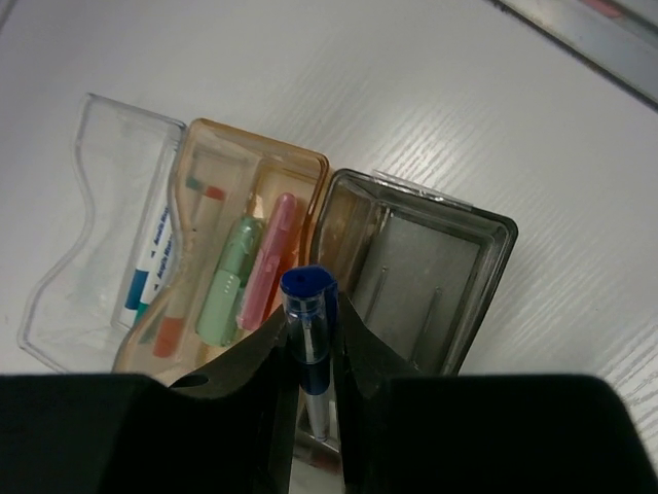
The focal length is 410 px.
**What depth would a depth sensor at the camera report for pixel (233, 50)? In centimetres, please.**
28.0 centimetres

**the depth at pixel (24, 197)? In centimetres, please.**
34.6 centimetres

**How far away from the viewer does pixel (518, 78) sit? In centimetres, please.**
21.8 centimetres

